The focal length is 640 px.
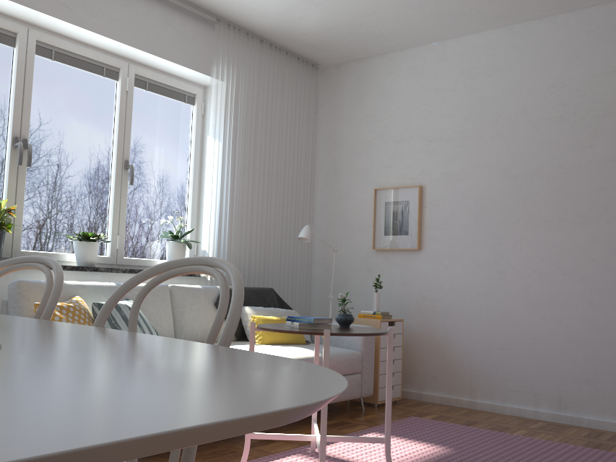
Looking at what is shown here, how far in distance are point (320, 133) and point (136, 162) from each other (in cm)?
192

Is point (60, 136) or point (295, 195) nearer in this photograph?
point (60, 136)

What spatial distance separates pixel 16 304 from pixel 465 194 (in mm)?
3300

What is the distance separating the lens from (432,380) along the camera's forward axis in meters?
5.04

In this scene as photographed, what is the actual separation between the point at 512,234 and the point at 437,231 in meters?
0.60

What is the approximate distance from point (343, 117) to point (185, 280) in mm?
2169

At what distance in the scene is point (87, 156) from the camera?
4352 mm

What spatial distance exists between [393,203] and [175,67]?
205 centimetres

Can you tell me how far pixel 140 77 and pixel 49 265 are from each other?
3.33 m

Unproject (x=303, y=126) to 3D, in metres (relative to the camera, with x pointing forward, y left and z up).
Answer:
(5.72, 0.04, 0.93)

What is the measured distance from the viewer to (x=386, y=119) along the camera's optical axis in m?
5.52

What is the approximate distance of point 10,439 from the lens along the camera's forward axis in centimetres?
37

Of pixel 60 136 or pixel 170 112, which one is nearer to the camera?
pixel 60 136

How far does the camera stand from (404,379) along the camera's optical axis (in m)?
5.19

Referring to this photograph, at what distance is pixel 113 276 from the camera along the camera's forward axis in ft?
13.7

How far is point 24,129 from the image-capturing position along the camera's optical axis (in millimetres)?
3957

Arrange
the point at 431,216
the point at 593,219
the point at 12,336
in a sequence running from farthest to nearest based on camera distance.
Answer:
the point at 431,216, the point at 593,219, the point at 12,336

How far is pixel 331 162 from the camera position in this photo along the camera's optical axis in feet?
19.2

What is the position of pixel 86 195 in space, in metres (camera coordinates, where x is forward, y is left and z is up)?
(4.34, 1.51, 0.24)

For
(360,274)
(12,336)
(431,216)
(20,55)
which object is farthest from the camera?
(360,274)

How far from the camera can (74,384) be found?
1.85 feet

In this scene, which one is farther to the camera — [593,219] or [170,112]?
[170,112]

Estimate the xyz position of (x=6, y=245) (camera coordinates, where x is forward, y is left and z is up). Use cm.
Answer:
(385, 183, -9)
